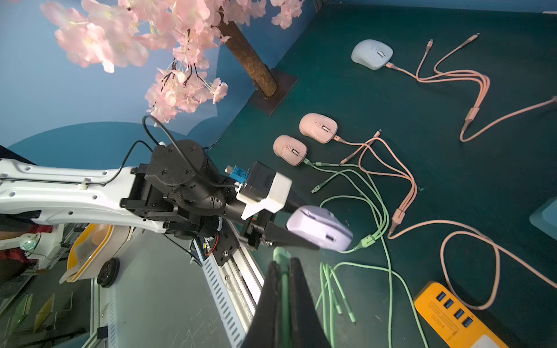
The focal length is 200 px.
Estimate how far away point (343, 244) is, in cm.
20.3
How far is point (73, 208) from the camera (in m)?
0.298
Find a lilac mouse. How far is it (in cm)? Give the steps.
Location: (319, 225)
Edges: (293, 212), (350, 242)
Span in pixels = sqrt((350 - 293)**2 + (242 - 212)**2) = 64 px
Actual span ~ 6.6 cm
Distance = focal length * actual span / span in pixels = 200 * 6.6 / 64 = 20.6 cm
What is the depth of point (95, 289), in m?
0.707
